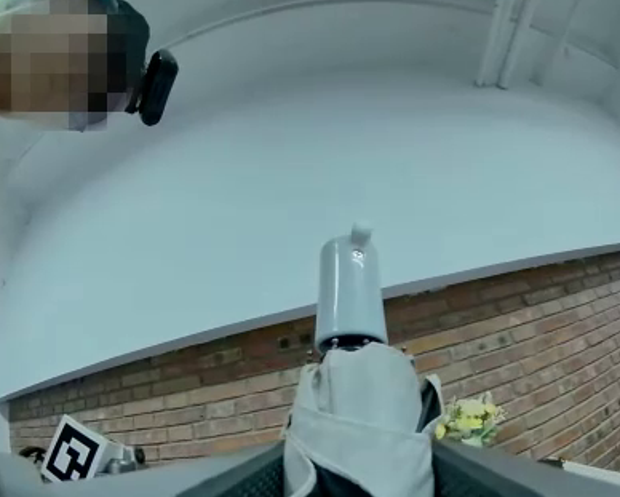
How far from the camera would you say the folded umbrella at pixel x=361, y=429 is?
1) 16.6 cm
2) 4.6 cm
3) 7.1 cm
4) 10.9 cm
3) 7.1 cm
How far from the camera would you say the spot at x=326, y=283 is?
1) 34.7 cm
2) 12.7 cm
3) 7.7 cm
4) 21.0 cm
2) 12.7 cm
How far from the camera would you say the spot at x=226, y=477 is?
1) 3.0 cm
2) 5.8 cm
2) 5.8 cm
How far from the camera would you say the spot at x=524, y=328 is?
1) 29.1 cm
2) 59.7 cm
2) 59.7 cm
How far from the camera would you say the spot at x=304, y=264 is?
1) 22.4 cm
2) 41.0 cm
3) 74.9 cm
3) 74.9 cm
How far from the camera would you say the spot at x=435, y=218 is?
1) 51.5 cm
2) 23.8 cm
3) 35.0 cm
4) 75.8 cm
4) 75.8 cm
